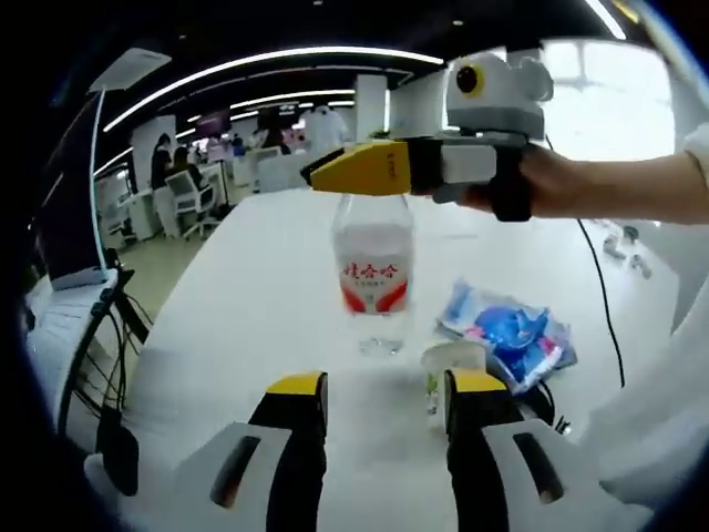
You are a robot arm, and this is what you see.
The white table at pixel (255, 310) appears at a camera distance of thirty-three centimetres.
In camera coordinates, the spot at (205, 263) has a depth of forty-four centimetres.
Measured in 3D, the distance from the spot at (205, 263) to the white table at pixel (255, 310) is twenty-five centimetres.
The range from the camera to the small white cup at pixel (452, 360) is twenty centimetres.
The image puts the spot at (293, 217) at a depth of sixty-six centimetres.
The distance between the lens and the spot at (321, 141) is two hundred twenty-eight centimetres.
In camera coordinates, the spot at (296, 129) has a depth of two hundred sixty-two centimetres.
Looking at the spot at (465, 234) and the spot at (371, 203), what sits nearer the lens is the spot at (371, 203).
